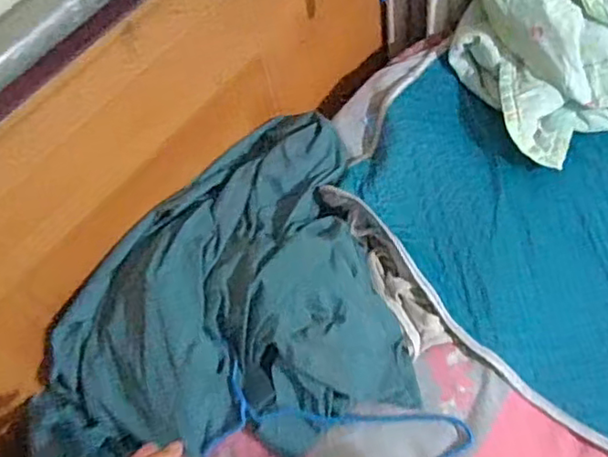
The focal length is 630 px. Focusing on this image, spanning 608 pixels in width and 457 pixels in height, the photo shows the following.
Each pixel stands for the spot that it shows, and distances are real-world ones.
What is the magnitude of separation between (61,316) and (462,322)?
0.470 metres

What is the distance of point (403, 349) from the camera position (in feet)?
2.311

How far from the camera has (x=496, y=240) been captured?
31.01 inches

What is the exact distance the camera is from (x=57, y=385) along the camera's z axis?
73.7cm

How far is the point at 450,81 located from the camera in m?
0.929

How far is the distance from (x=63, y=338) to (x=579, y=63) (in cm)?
73.6

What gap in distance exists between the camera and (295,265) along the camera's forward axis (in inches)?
26.84

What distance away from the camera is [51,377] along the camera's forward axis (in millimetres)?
738

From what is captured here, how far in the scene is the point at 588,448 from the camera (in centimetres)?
65.5

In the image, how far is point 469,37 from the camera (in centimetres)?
90.6

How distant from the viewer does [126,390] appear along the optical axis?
701mm

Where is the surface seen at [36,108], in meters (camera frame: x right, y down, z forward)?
(-0.253, -0.113, 0.606)

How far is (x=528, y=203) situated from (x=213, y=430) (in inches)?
19.14

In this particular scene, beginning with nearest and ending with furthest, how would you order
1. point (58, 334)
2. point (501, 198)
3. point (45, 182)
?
point (45, 182) → point (58, 334) → point (501, 198)

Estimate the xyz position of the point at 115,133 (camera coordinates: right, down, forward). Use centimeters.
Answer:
(-20.5, -10.2, 69.3)

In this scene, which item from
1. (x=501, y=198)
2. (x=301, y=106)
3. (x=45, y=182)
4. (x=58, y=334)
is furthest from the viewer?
(x=301, y=106)

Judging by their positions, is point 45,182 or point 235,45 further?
point 235,45

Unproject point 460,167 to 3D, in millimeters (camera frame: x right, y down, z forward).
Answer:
(211, -81, 845)

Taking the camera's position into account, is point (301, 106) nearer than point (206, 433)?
No

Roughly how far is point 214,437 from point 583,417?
40.9cm

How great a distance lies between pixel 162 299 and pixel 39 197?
0.165 metres

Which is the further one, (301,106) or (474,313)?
(301,106)

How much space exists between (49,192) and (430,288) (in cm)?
43.4
